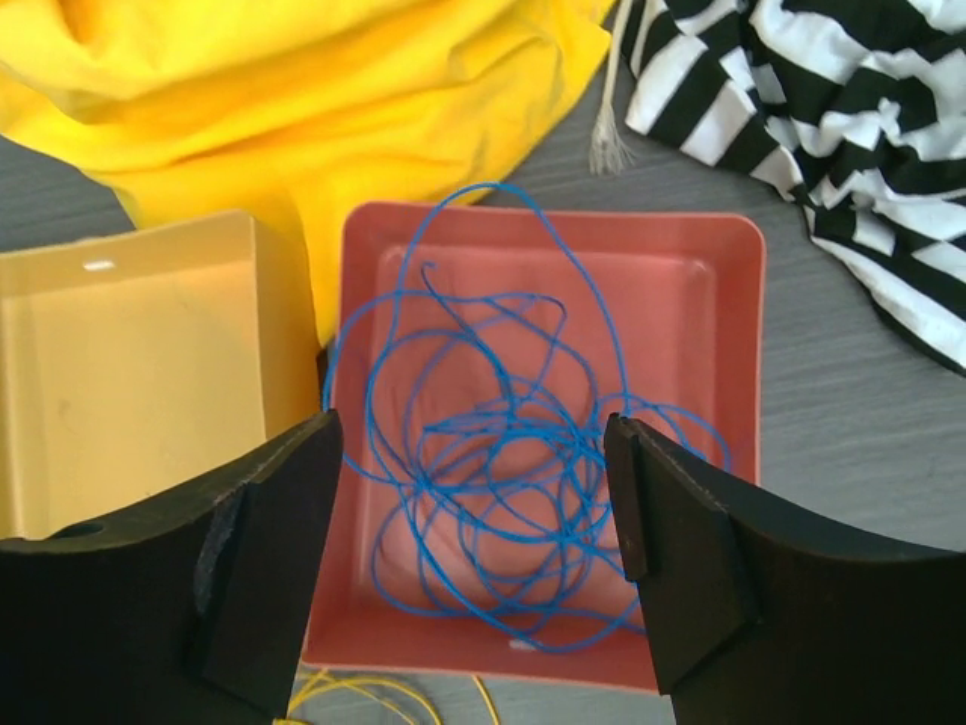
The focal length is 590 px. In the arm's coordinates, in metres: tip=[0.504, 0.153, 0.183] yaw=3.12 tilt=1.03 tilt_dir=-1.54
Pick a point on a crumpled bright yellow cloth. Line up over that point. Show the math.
Crumpled bright yellow cloth: pixel (304, 106)
Going straight down, the gripper lands at: (509, 445)
Gap right in the image ≈ -0.087 m
Gap up in the image ≈ 0.149 m
Image right, in the arm's axes = (cos(yaw), sin(yaw)) = (cos(3.12), sin(3.12)) = (-1.000, 0.022)
Image up, in the arm's axes = (-sin(yaw), cos(yaw)) = (-0.022, -1.000)
Move = gap right * image right + gap up * image up = -0.087 * (-1.000, 0.022) + 0.149 * (-0.022, -1.000) = (0.084, -0.151) m
Goal = tip + move = (0.504, 0.153) + (0.084, -0.151) = (0.588, 0.002) m
Distance to move = sqrt(0.084^2 + (-0.151)^2) = 0.173 m
Lined up to begin with (within 0.02 m)? 0.173 >= 0.02, so no
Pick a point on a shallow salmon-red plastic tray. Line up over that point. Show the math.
Shallow salmon-red plastic tray: pixel (717, 302)
Going straight down, the gripper lands at: (509, 445)
Gap right in the image ≈ 0.105 m
Gap up in the image ≈ 0.071 m
Image right, in the arm's axes = (cos(yaw), sin(yaw)) = (cos(3.12), sin(3.12)) = (-1.000, 0.022)
Image up, in the arm's axes = (-sin(yaw), cos(yaw)) = (-0.022, -1.000)
Move = gap right * image right + gap up * image up = 0.105 * (-1.000, 0.022) + 0.071 * (-0.022, -1.000) = (-0.107, -0.069) m
Goal = tip + move = (0.504, 0.153) + (-0.107, -0.069) = (0.397, 0.084) m
Distance to move = sqrt((-0.107)^2 + (-0.069)^2) = 0.127 m
Lined up to begin with (within 0.02 m)? 0.127 >= 0.02, so no
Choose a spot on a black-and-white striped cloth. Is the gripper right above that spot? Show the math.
Black-and-white striped cloth: pixel (815, 106)
Going straight down, the gripper lands at: (509, 445)
Gap right in the image ≈ 0.139 m
Gap up in the image ≈ 0.146 m
Image right, in the arm's axes = (cos(yaw), sin(yaw)) = (cos(3.12), sin(3.12)) = (-1.000, 0.022)
Image up, in the arm's axes = (-sin(yaw), cos(yaw)) = (-0.022, -1.000)
Move = gap right * image right + gap up * image up = 0.139 * (-1.000, 0.022) + 0.146 * (-0.022, -1.000) = (-0.142, -0.143) m
Goal = tip + move = (0.504, 0.153) + (-0.142, -0.143) = (0.362, 0.010) m
Distance to move = sqrt((-0.142)^2 + (-0.143)^2) = 0.202 m
Lined up (within 0.02 m)? 0.202 >= 0.02, so no
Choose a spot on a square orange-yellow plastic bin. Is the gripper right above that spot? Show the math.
Square orange-yellow plastic bin: pixel (138, 379)
Going straight down, the gripper lands at: (509, 445)
Gap right in the image ≈ -0.198 m
Gap up in the image ≈ 0.034 m
Image right, in the arm's axes = (cos(yaw), sin(yaw)) = (cos(3.12), sin(3.12)) = (-1.000, 0.022)
Image up, in the arm's axes = (-sin(yaw), cos(yaw)) = (-0.022, -1.000)
Move = gap right * image right + gap up * image up = -0.198 * (-1.000, 0.022) + 0.034 * (-0.022, -1.000) = (0.197, -0.038) m
Goal = tip + move = (0.504, 0.153) + (0.197, -0.038) = (0.701, 0.115) m
Distance to move = sqrt(0.197^2 + (-0.038)^2) = 0.201 m
Lined up (within 0.02 m)? 0.201 >= 0.02, so no
